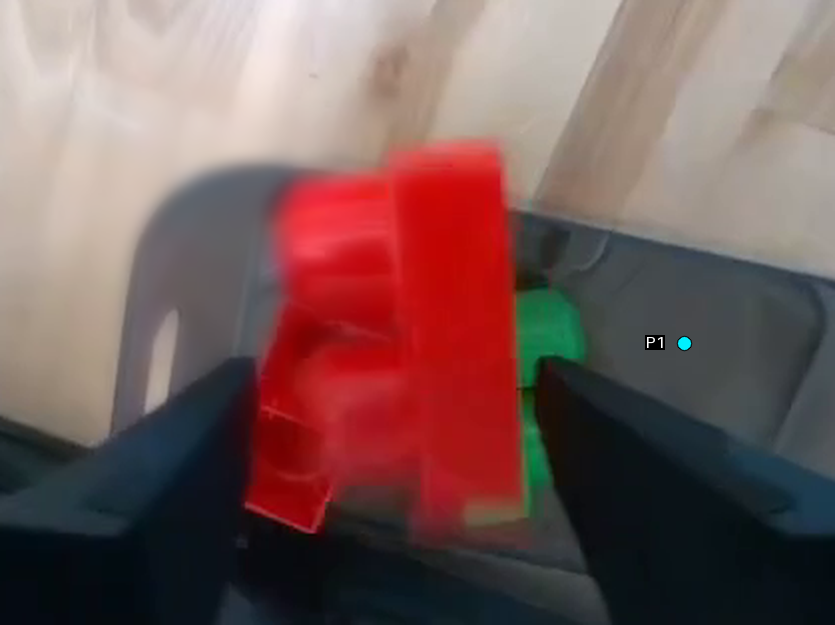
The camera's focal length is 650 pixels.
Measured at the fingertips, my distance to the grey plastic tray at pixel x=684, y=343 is 137 mm.
